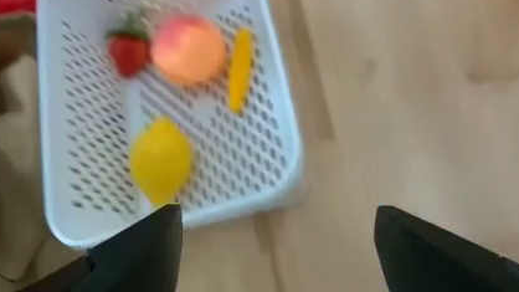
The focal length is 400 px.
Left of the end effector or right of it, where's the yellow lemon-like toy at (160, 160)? Confirmed: left.
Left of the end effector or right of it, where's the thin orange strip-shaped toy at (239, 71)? Confirmed: left.
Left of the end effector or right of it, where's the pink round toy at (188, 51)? Confirmed: left.
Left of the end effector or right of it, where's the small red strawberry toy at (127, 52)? Confirmed: left.
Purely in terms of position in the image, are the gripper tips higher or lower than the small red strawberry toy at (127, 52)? The gripper tips are lower in the image.
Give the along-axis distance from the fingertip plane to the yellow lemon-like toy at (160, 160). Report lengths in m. Roughly 0.156 m ahead of the tips.
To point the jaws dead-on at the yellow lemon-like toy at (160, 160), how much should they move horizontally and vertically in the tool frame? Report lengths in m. The sideways and vertical offset from the gripper's axis to the yellow lemon-like toy at (160, 160) is 0.066 m left and 0.043 m down.
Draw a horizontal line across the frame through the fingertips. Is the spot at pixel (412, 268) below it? Yes.
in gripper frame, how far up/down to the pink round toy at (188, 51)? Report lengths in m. In the end effector's frame, the vertical correction needed to align with the pink round toy at (188, 51) is 0.025 m up.
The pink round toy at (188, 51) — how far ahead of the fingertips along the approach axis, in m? It's 0.189 m.
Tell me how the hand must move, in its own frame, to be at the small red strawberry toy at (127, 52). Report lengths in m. Move 0.103 m left, 0.020 m up and 0.230 m forward.
